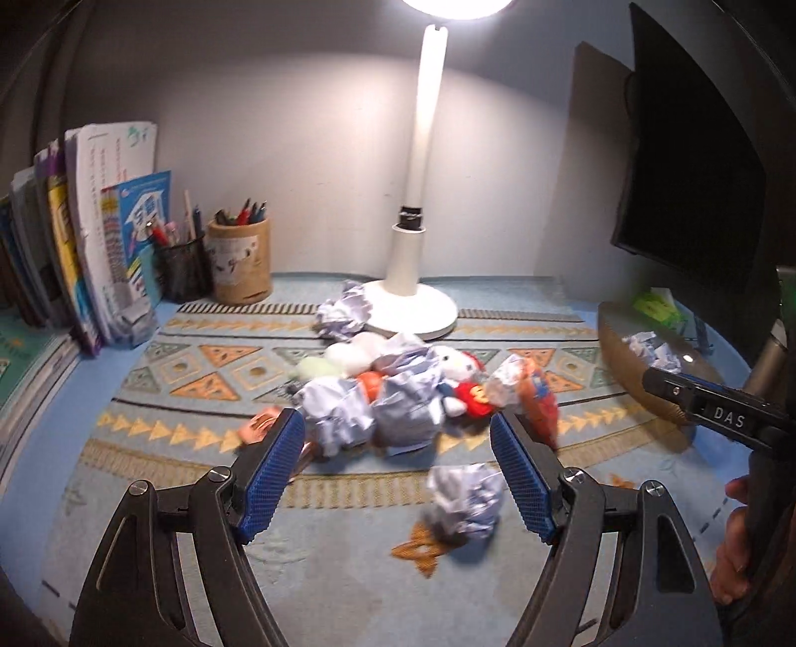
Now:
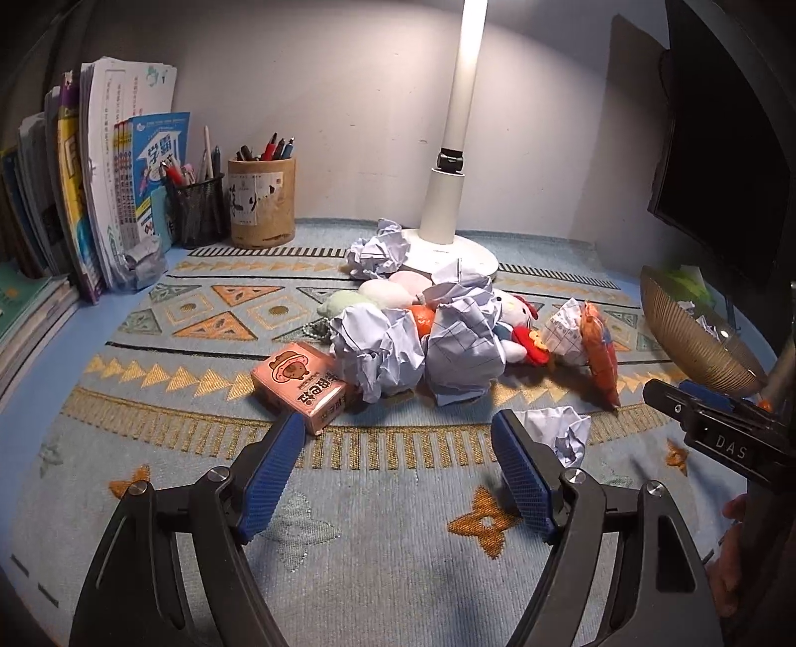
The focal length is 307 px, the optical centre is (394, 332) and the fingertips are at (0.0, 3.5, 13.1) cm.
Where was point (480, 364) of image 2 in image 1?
[418, 424]
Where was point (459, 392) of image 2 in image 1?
[406, 444]
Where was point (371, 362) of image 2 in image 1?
[328, 427]
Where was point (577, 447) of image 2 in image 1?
[491, 495]
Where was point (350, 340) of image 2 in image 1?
[311, 410]
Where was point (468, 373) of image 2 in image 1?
[410, 431]
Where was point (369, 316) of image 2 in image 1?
[325, 390]
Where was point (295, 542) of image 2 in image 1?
[274, 562]
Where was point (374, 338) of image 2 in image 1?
[330, 408]
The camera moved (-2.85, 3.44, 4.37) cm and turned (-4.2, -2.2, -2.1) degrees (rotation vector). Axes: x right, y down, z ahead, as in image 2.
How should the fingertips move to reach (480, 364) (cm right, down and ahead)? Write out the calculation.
Same point in image 1: (418, 424)
Lens distortion: small
Without the rotation = (418, 424) rotated by (4.2, 2.2, 2.1) degrees = (426, 401)
Parallax in x = 426 - 480 = -54 px
Pixels from centre = 426 - 394 = 32 px
Depth = (focal length × move right - pixels from centre × move ahead) / parallax = (307 × (-2.85) - 32 × 4.37) / (-54) = (-874.95 - 139.84) / (-54) = -1014.79 / (-54) = 18.8 cm
Right of the camera ≈ 5.5 cm
Down from the camera ≈ 2.0 cm
From the fingertips = (right, down, depth) - fingertips = (5.5, 2.0, 18.8) - (0.0, 3.5, 13.1) = (5.5, -1.5, 5.7) cm
If I closed now, would that point be between the fingertips? no
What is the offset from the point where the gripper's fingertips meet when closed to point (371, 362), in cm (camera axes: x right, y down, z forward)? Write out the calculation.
Same point in image 1: (328, 427)
Lens distortion: too large to triangulate
Depth by eye ≈ 17.4 cm
Right of the camera = (x - centre x) × depth / focal length = (371 - 394) × 17.4 / 307 = -1.3 cm
Down from the camera = (y - centre y) × depth / focal length = (362 - 332) × 17.4 / 307 = 1.7 cm
From the fingertips = (right, down, depth) - fingertips = (-1.3, 1.7, 17.4) - (0.0, 3.5, 13.1) = (-1.3, -1.8, 4.3) cm
If I closed now, would that point be between the fingertips? no
